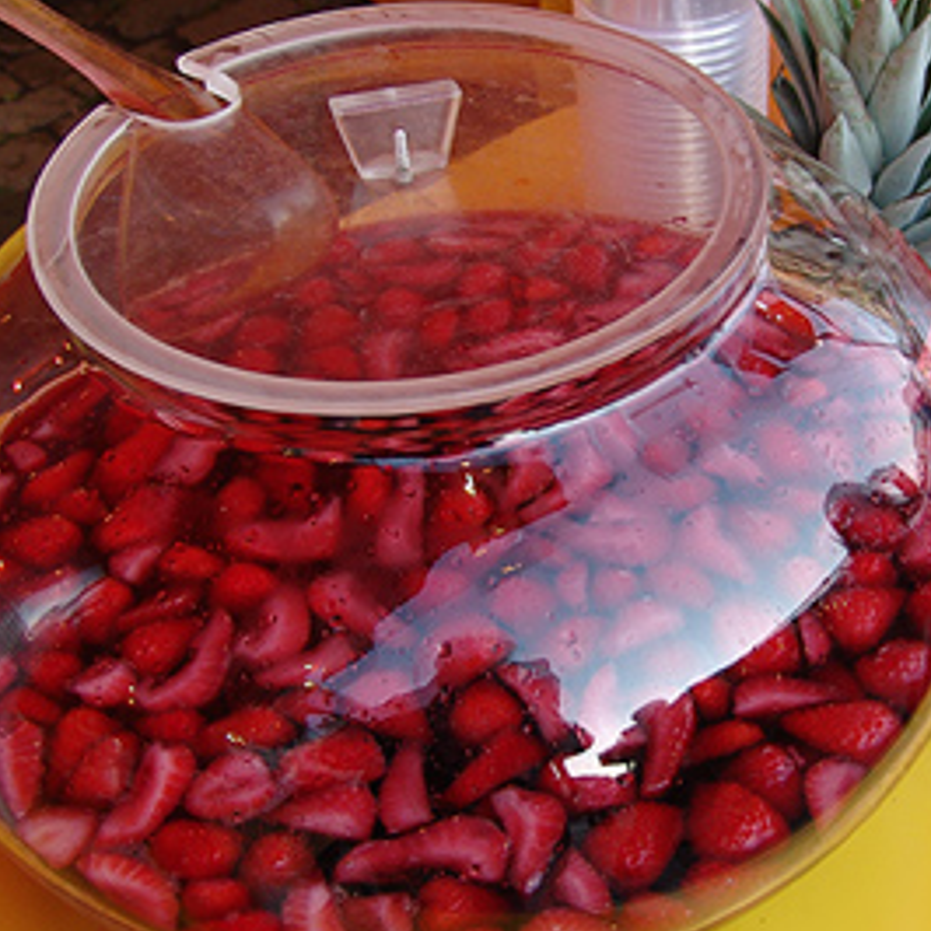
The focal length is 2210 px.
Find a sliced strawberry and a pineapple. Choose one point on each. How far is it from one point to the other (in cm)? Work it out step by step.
Sliced strawberry: pixel (432, 852), depth ≈ 82.2 cm
Pineapple: pixel (890, 92), depth ≈ 105.6 cm
Offset in the image plane ≈ 36.6 cm
Depth offset = 105.6 − 82.2 = 23.4 cm
Straight-line distance = √(offset in the image plane² + depth offset²) = √(36.6² + 23.4²) = 43.4 cm
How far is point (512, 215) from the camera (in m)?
0.933
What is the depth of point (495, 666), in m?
0.829
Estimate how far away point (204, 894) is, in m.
0.831
